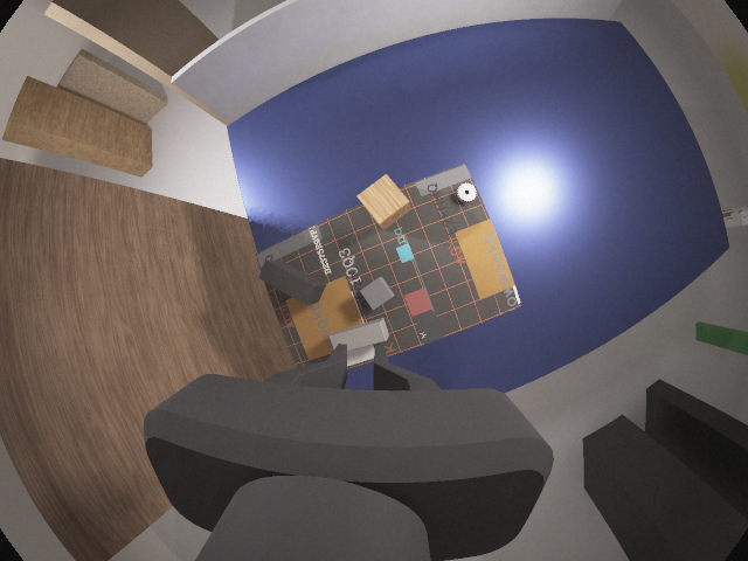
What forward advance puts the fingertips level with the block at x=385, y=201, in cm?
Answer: 26.6 cm
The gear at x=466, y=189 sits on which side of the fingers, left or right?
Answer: right
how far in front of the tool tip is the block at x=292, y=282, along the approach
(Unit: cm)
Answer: 28.2 cm
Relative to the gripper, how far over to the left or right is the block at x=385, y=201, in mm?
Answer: right 16 mm
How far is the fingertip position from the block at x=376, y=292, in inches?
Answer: 11.0 in
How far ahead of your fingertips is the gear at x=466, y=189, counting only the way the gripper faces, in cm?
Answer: 29.1 cm
